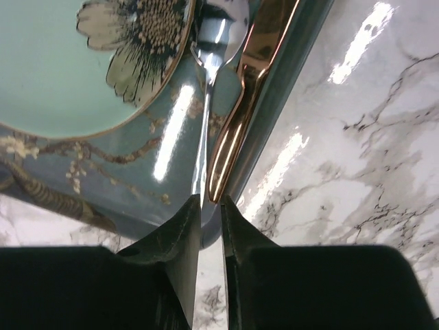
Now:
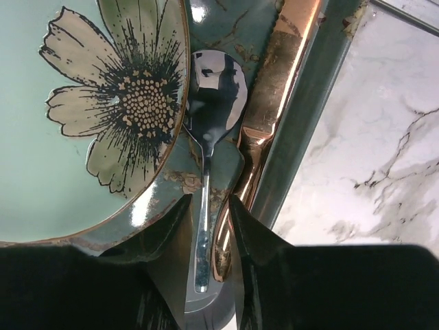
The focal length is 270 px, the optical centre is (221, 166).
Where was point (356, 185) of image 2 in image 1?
[345, 127]
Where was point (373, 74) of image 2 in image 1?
[372, 14]
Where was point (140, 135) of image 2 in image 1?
[152, 51]
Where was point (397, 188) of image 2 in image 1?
[385, 134]
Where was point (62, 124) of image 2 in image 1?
[88, 37]
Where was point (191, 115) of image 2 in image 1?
[197, 38]
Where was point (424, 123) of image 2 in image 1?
[418, 70]
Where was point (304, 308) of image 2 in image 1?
on the gripper
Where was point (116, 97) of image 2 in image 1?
[135, 14]
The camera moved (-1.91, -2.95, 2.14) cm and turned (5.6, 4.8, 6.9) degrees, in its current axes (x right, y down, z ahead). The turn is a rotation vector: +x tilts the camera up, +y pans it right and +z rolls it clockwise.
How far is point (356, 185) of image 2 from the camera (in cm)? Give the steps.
Same point in image 1: (345, 127)
Lens distortion: small
With the camera's turn undone = (345, 127) rotated by (-5.6, -4.8, -6.9) degrees = (314, 142)
Disparity in y = 142 - 185 = -43 px
Pixels from centre = 142 - 166 = -24 px
Depth = (focal length × move down - pixels from centre × move ahead) / disparity = (270 × (-2.95) - (-24) × 2.14) / (-43) = (-796.5 - (-51.36)) / (-43) = -745.14 / (-43) = 17.3 cm
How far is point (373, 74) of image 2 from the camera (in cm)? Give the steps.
Same point in image 1: (372, 14)
Lens distortion: small
With the camera's turn undone = (372, 14) rotated by (-5.6, -4.8, -6.9) degrees = (321, 38)
Disparity in x = 321 - 373 = -52 px
Pixels from centre = 321 - 221 = 100 px
Depth = (focal length × move right - pixels from centre × move ahead) / disparity = (270 × (-1.91) - 100 × 2.14) / (-52) = (-515.7 - 214) / (-52) = -729.7 / (-52) = 14.0 cm
